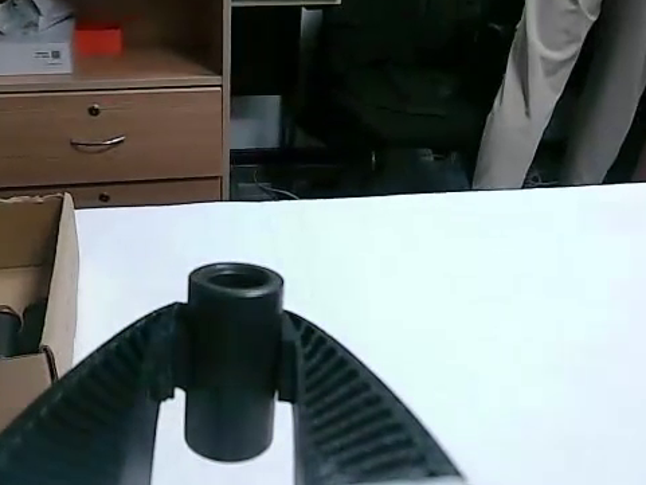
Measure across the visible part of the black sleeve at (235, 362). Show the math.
Real size ≈ 2.0 cm
Edges: (189, 361), (282, 363)
Size in pixels = √((282 - 189)² + (363 - 361)²) = 93 px
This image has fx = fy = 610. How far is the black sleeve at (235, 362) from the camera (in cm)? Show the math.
Distance = focal length · real size / size in pixels = 610 · 2.0 / 93 = 13.1 cm
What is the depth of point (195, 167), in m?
1.022
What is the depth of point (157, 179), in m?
1.027
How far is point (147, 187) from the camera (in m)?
1.034
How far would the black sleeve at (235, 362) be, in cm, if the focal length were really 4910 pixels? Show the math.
Distance = focal length · real size / size in pixels = 4910 · 2.0 / 93 = 105.6 cm
